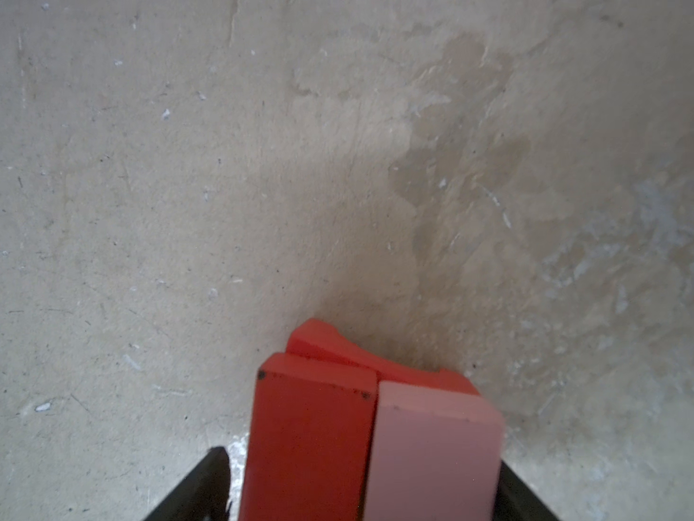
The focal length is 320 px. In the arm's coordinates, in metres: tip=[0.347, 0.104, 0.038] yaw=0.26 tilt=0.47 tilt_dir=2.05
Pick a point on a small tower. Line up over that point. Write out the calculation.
Small tower: at (316, 498)
Where the gripper would land: (344, 467)
Gap right in the image: about -0.005 m
Gap up in the image: about 0.002 m
Image right, in the arm's axes = (cos(yaw), sin(yaw)) = (cos(0.26), sin(0.26)) = (0.966, 0.257)
Image up, in the arm's axes = (-sin(yaw), cos(yaw)) = (-0.257, 0.966)
Move = gap right * image right + gap up * image up = -0.005 * (0.966, 0.257) + 0.002 * (-0.257, 0.966) = (-0.005, 0.001) m
New position = tip + move = (0.347, 0.104) + (-0.005, 0.001) = (0.342, 0.105) m
Length of the move = sqrt((-0.005)^2 + 0.001^2) = 0.005 m
Lined up before moving (within 0.02 m)? 0.005 < 0.02, so yes
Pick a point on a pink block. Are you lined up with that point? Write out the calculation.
Pink block: at (430, 473)
Where the gripper would land: (344, 467)
Gap right in the image: about 0.023 m
Gap up in the image: about 0.008 m
Image right, in the arm's axes = (cos(yaw), sin(yaw)) = (cos(0.26), sin(0.26)) = (0.966, 0.257)
Image up, in the arm's axes = (-sin(yaw), cos(yaw)) = (-0.257, 0.966)
Move = gap right * image right + gap up * image up = 0.023 * (0.966, 0.257) + 0.008 * (-0.257, 0.966) = (0.020, 0.014) m
New position = tip + move = (0.347, 0.104) + (0.020, 0.014) = (0.367, 0.118) m
Length of the move = sqrt(0.020^2 + 0.014^2) = 0.024 m
Lined up (within 0.02 m)? 0.024 >= 0.02, so no
